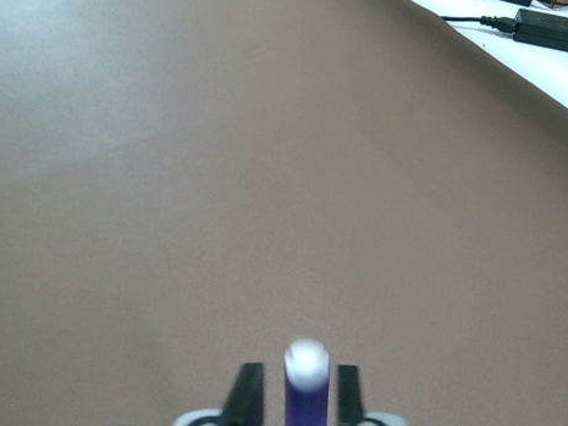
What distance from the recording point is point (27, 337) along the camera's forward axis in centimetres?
33.0

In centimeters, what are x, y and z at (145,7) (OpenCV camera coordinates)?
(-17.3, -25.9, 61.4)

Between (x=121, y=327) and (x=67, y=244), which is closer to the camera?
(x=121, y=327)

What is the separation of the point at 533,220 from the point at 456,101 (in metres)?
0.174

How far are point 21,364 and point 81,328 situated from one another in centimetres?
3.9

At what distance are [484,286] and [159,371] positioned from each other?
0.815ft

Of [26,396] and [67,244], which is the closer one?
[26,396]

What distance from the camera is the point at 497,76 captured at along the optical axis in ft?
1.817

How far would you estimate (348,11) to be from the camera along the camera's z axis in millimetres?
636

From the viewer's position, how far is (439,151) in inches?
18.20

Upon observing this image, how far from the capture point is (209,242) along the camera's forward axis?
384mm

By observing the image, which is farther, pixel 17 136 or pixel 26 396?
pixel 17 136

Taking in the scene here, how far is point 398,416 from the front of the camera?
29.8 centimetres

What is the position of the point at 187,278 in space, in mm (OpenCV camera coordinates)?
(-71, 49, 362)

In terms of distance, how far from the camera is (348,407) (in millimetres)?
129

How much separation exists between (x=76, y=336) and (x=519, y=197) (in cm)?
38.6

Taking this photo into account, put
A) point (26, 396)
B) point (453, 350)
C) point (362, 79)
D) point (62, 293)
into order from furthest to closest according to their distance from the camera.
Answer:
1. point (362, 79)
2. point (62, 293)
3. point (453, 350)
4. point (26, 396)

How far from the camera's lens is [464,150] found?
0.465m

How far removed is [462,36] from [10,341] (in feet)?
1.968

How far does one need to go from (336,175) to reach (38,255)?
0.251m

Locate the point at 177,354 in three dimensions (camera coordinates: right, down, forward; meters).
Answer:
(-0.070, 0.095, 0.324)

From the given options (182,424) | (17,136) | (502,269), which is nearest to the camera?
(182,424)

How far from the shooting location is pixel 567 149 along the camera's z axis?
0.472 metres
